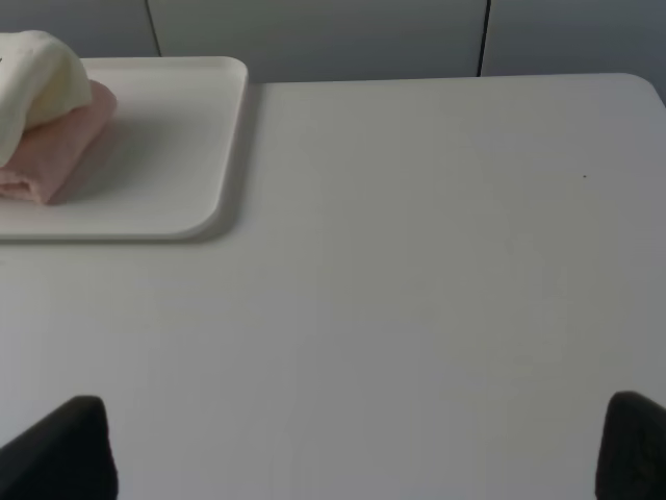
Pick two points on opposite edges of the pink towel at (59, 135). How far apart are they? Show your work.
Physical span ≈ 11.2 cm
Endpoints: (16, 198), (97, 83)
Span in the image = √((97 - 16)² + (198 - 83)²) = 141 px
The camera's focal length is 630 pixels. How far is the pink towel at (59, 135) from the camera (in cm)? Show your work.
Depth = focal length · physical span / span in the image = 630 · 11.2 / 141 = 50.0 cm
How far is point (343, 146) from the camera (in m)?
0.54
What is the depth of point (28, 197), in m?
0.49
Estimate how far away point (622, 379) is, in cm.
39.4
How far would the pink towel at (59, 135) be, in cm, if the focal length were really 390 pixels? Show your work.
Depth = focal length · physical span / span in the image = 390 · 11.2 / 141 = 31.0 cm
